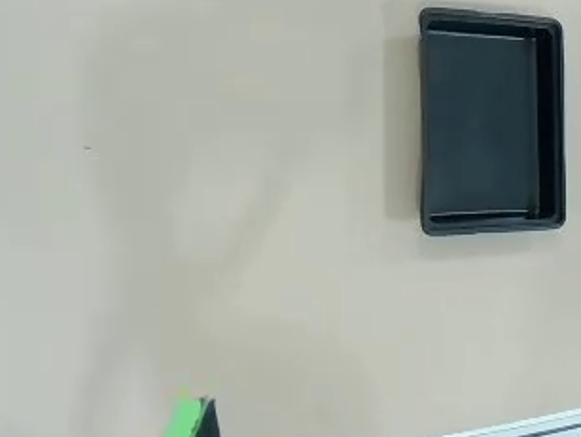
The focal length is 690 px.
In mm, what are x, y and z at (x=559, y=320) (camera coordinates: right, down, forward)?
(255, 100, 613)

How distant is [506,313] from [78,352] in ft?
1.246

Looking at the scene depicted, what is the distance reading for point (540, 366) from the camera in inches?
24.16

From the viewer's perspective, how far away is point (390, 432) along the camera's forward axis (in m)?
0.592

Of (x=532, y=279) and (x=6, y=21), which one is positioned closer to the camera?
(x=6, y=21)

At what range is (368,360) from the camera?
1.915 feet

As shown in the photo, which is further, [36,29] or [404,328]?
[404,328]

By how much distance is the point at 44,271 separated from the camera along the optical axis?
20.89 inches

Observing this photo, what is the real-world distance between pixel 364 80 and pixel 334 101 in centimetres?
3.2

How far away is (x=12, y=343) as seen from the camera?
53.0 cm

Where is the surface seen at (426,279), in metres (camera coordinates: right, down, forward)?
(0.118, 0.053, 0.586)

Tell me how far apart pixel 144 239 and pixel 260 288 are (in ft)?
0.337

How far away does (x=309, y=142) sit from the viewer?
559 mm

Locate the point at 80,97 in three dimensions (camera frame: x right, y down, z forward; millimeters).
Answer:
(-170, -94, 524)

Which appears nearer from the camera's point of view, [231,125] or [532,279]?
[231,125]

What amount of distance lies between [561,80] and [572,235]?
15.0cm

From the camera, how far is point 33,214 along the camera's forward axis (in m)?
0.525

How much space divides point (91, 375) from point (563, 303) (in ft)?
1.423

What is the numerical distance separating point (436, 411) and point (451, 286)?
0.387ft

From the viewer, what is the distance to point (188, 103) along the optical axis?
1.771ft

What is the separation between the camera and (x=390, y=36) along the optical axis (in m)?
0.563
